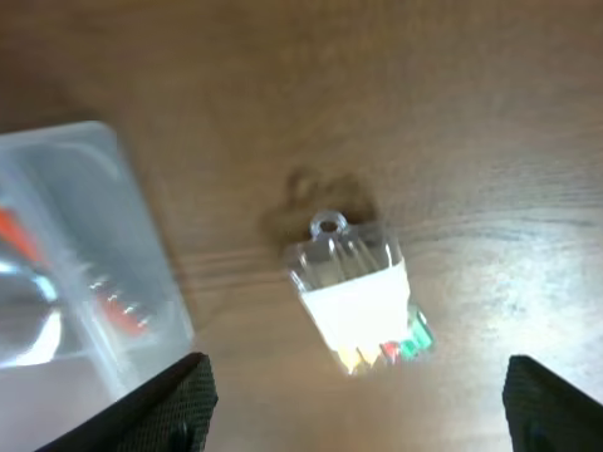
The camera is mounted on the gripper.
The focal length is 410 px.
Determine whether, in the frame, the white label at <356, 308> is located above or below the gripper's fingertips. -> Above.
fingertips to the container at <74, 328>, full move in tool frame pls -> Left: 200 mm, down: 116 mm, forward: 158 mm.
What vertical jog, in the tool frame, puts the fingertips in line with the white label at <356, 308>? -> Down: 78 mm.
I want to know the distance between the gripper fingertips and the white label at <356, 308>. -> Roughly 154 mm.
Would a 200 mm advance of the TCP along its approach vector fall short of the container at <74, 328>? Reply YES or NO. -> NO.
